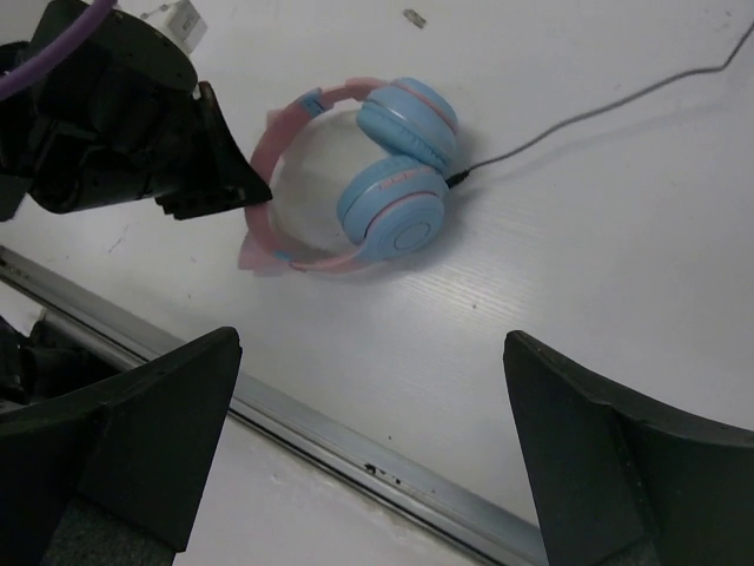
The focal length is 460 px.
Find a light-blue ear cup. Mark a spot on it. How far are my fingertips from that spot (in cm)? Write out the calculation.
Where the fingertips would meet: at (369, 339), depth ≈ 14.9 cm
Light-blue ear cup: at (391, 209), depth ≈ 34.1 cm
Ahead = object depth - fingertip depth = 34.1 - 14.9 = 19.2 cm
Right of the fingertips ≈ 0.9 cm
Down from the fingertips ≈ -7.1 cm
Total distance = √(ahead² + right² + down²) = √(19.2² + 0.9² + (-7.1)²) = 20.5 cm
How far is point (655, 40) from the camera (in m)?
0.362
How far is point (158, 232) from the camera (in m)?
0.528
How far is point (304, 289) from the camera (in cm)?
44.3
